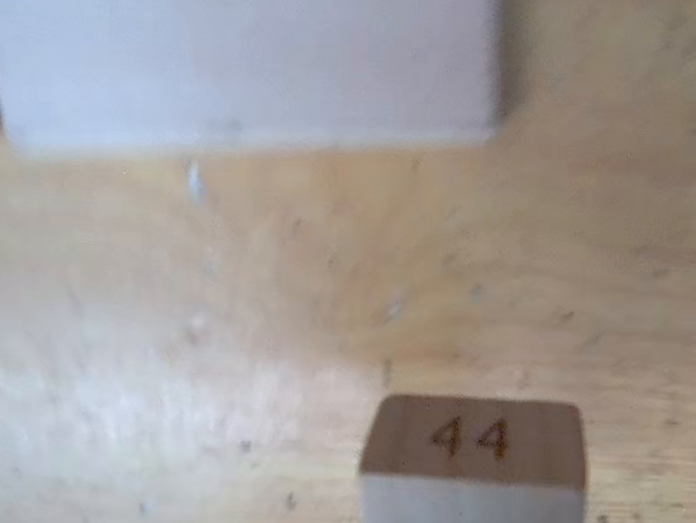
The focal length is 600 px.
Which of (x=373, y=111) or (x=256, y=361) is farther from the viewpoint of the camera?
(x=256, y=361)

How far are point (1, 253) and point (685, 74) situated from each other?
151 mm

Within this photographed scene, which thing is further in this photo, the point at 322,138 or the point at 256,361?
the point at 256,361

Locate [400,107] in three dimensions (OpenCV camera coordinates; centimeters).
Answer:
(1.1, -2.7, 12.1)

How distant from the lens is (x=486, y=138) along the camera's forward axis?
0.134 metres

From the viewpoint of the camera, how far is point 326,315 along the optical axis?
141mm

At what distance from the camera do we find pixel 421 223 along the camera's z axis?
0.137m

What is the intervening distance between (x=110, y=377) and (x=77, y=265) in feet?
0.078

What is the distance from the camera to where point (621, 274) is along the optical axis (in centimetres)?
13.8

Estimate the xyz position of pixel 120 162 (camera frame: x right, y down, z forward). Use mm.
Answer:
(-44, -17, 136)

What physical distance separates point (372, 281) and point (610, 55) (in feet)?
0.230

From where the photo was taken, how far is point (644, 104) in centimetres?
13.2

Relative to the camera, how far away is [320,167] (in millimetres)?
136

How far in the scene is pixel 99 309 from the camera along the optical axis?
14.2 centimetres

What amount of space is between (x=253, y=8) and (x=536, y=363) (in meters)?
0.093

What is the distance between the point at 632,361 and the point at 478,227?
0.052 m

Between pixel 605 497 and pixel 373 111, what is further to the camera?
pixel 605 497

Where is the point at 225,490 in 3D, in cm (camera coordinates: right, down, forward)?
(-2.9, 5.3, 15.0)

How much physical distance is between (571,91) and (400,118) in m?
0.041

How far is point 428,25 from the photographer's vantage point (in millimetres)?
120

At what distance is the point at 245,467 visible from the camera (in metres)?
0.149
